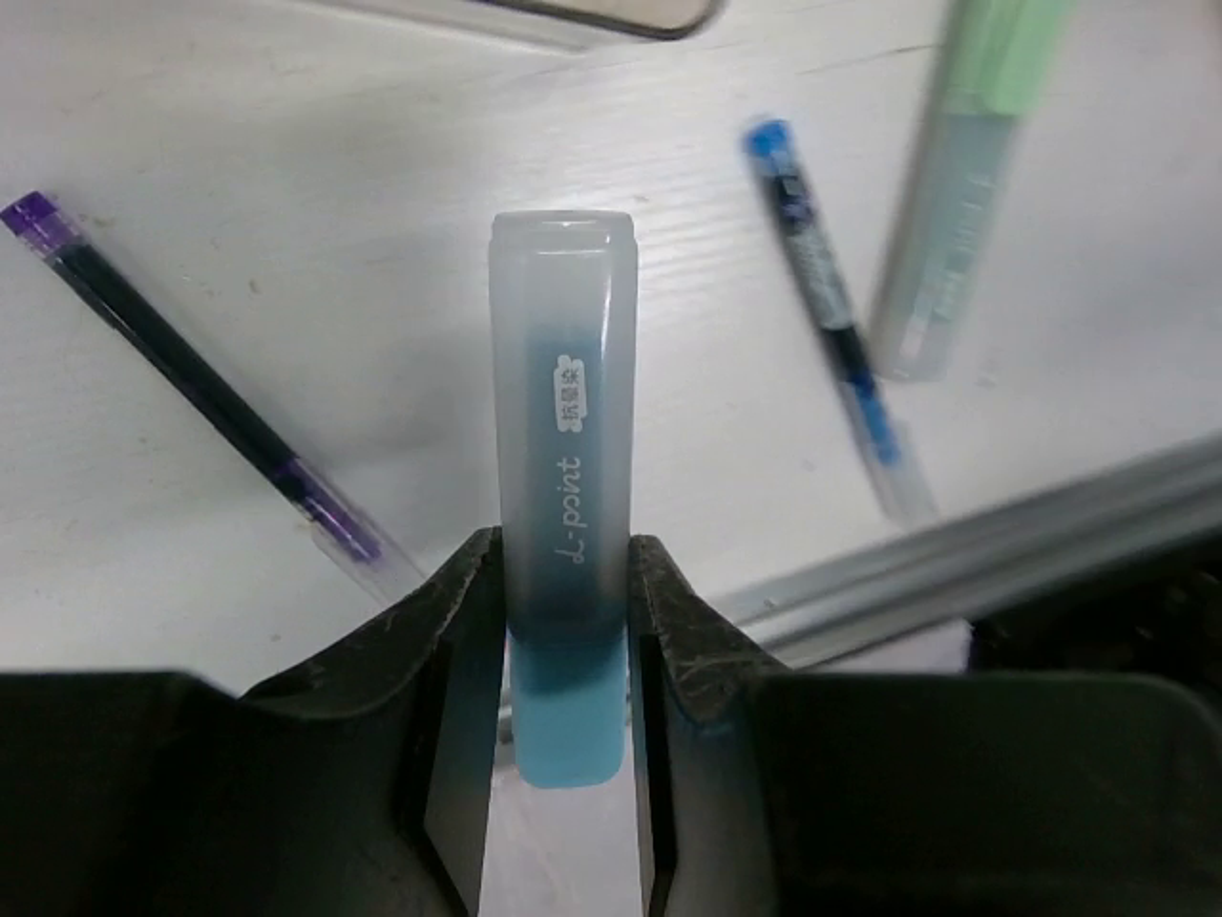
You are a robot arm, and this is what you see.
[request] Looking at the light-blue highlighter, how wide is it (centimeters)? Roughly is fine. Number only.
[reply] 2
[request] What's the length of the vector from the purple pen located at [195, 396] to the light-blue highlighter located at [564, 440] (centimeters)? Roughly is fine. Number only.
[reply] 11
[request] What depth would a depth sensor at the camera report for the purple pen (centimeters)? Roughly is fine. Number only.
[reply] 18
